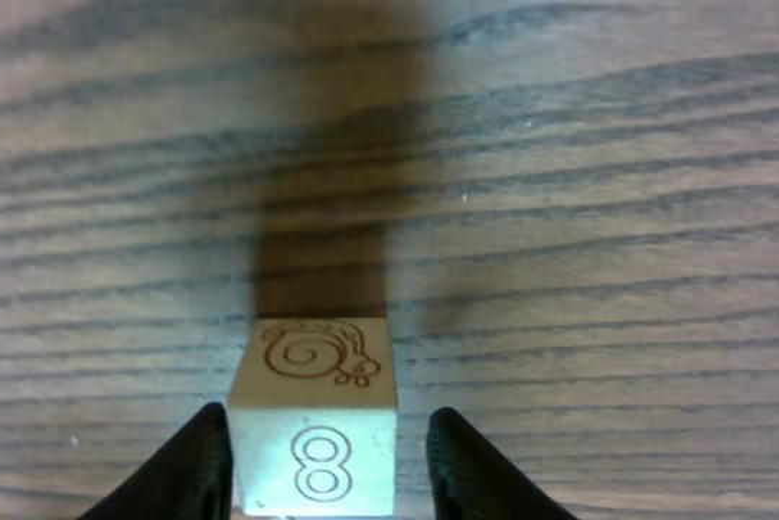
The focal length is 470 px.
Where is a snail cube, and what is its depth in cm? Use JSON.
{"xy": [312, 402], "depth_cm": 8.3}
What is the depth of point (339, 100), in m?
0.09
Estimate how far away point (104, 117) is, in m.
0.09
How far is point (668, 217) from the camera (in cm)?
9.8
